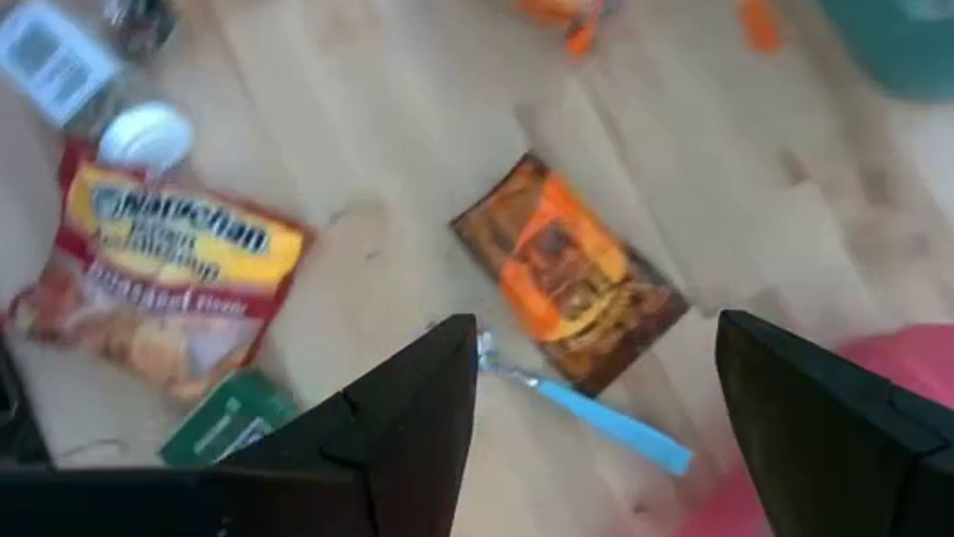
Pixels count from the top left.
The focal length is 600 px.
**Question:** If you measured the small brown sachet at (574, 275) with a tape, what would you get along its longest side?
**Answer:** 11.9 centimeters

**Question:** Width across the small brown sachet at (574, 275), please.
**Answer:** 6.8 centimeters

